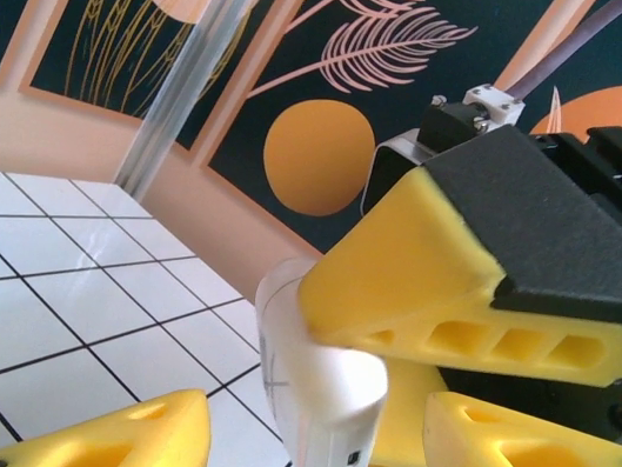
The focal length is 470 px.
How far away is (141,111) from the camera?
0.75 m

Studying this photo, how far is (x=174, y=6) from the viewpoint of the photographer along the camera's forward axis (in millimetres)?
674

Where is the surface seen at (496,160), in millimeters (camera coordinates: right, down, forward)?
(42, -16, 104)

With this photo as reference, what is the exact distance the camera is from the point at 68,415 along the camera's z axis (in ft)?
1.10

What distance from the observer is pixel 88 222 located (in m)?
0.60

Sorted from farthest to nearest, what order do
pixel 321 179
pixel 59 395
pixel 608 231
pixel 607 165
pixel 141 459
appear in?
pixel 321 179
pixel 59 395
pixel 607 165
pixel 608 231
pixel 141 459

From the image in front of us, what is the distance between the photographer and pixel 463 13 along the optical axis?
63.5 centimetres

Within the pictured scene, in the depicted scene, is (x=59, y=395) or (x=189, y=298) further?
(x=189, y=298)

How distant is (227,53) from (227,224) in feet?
0.90

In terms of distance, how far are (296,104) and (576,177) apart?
0.63 metres

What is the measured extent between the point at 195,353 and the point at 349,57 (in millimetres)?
470

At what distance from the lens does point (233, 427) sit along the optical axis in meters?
0.43

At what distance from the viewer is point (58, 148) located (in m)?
0.66

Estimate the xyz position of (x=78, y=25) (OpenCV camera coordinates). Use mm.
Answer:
(-286, -256, 571)

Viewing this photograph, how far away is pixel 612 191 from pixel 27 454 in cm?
13.1

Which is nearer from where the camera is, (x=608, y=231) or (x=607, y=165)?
(x=608, y=231)

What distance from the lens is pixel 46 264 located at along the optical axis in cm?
47.6

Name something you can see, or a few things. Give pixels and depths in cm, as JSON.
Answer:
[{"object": "white charging case", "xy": [323, 394], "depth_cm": 9.4}]
